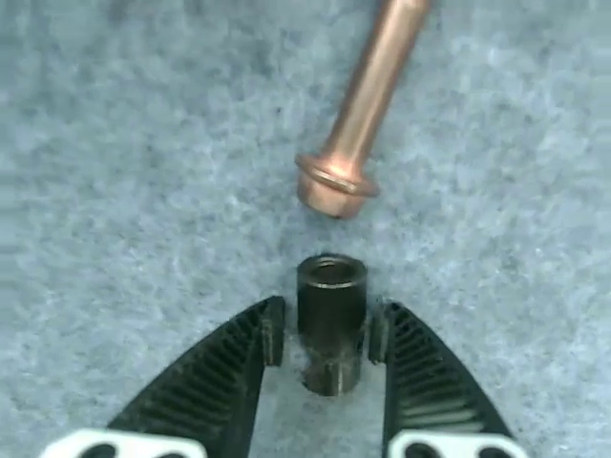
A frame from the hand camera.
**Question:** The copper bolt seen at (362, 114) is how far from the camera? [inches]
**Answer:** 3.7 in

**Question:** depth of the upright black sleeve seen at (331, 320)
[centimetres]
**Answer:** 10.9 cm

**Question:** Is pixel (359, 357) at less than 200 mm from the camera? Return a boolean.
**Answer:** True

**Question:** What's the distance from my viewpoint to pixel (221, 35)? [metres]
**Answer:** 0.097 m

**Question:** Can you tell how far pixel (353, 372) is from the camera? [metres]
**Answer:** 0.120 m

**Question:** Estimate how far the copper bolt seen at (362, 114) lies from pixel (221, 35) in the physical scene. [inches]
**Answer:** 1.4 in

